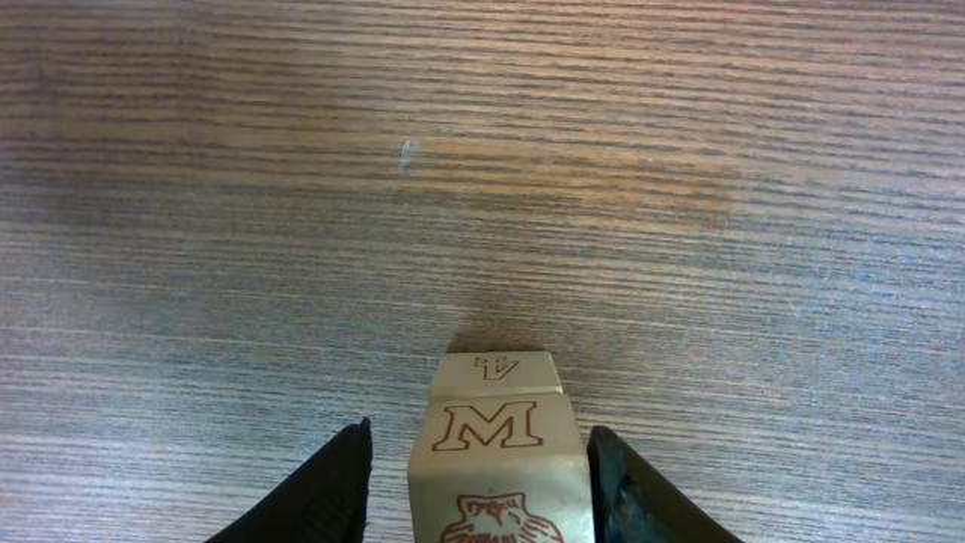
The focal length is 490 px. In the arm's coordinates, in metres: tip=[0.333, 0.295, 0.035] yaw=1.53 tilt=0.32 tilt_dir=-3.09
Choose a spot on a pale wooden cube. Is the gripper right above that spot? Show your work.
Pale wooden cube: pixel (498, 465)
Spot straight below the gripper: (476, 449)
Gap right in the picture ~ 0.004 m
Gap up in the picture ~ 0.007 m, ignoring height (the point only appears below the landing spot because of the viewpoint)
Picture right, in the arm's axes = (cos(yaw), sin(yaw)) = (cos(1.53), sin(1.53)) = (0.041, 0.999)
Picture up, in the arm's axes = (-sin(yaw), cos(yaw)) = (-0.999, 0.041)
Move = gap right * picture right + gap up * picture up = 0.004 * (0.041, 0.999) + 0.007 * (-0.999, 0.041) = (-0.007, 0.004) m
Goal = tip + move = (0.333, 0.295) + (-0.007, 0.004) = (0.326, 0.299) m
Distance to move = sqrt((-0.007)**2 + 0.004**2) = 0.008 m
Lined up (within 0.02 m)? 0.008 < 0.02, so yes
